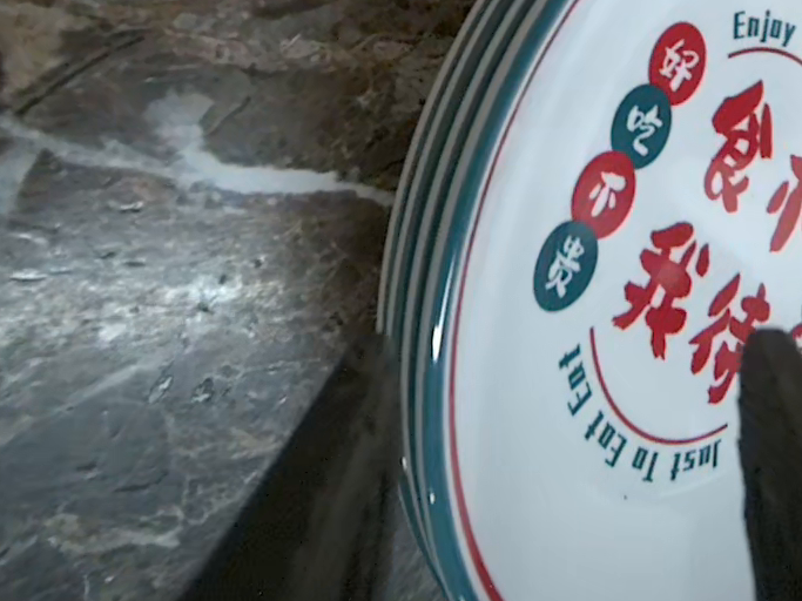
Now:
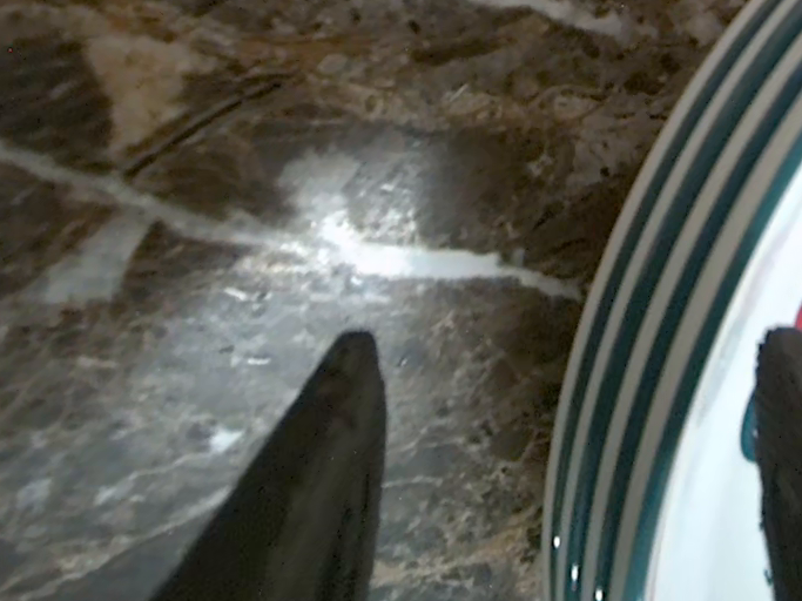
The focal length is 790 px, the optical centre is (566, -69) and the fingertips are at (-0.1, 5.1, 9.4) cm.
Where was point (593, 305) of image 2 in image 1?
[398, 205]
